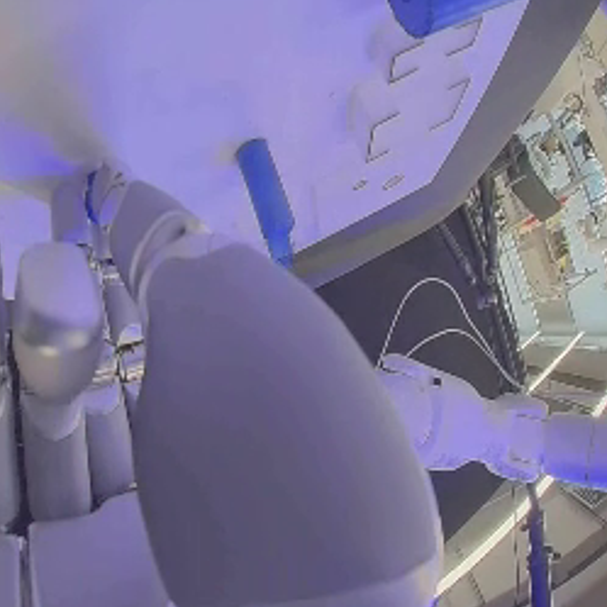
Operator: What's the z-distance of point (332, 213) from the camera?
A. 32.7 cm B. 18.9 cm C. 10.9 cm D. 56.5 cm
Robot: A
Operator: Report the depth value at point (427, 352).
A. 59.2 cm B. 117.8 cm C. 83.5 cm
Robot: C
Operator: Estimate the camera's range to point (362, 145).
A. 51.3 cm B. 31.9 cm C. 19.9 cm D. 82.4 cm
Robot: C
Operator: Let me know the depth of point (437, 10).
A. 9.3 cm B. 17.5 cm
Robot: A
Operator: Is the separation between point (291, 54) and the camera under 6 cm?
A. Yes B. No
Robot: B
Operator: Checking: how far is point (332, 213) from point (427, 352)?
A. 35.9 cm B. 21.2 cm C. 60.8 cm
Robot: C
